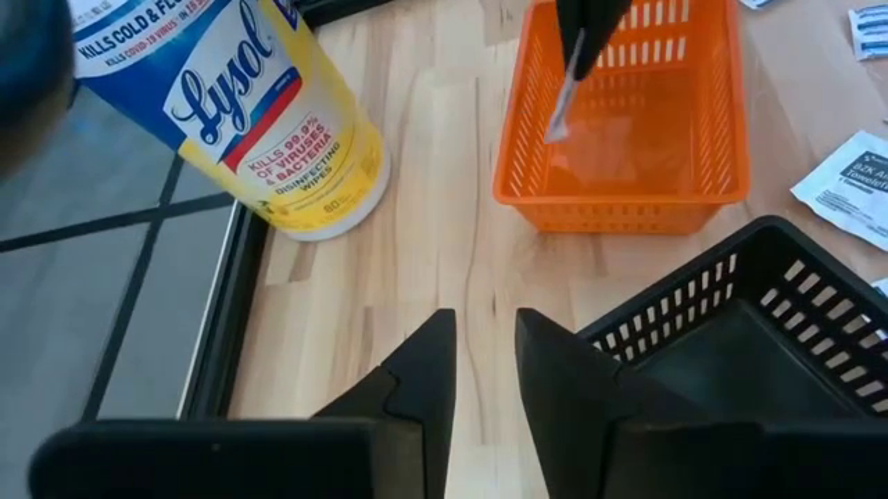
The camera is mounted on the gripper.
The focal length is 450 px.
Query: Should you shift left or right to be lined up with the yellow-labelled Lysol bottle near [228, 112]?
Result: That's left.
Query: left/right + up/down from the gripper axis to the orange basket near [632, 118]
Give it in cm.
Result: Aligning the claw with the orange basket near [632, 118] in the gripper's own frame takes 10.9cm to the right and 3.9cm up.
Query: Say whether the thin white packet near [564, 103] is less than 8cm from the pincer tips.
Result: No.
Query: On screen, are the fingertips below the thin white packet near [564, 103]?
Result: Yes.
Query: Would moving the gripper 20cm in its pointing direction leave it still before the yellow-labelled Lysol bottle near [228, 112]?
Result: No.
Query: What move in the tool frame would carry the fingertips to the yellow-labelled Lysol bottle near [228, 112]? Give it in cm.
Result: The gripper should go 12.2cm to the left, 4.5cm up and 14.1cm forward.
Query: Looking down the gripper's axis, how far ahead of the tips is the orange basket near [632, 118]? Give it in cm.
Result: Still 20.7cm.
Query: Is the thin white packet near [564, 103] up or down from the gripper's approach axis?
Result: In gripper coordinates, the vertical direction toward the thin white packet near [564, 103] is up.
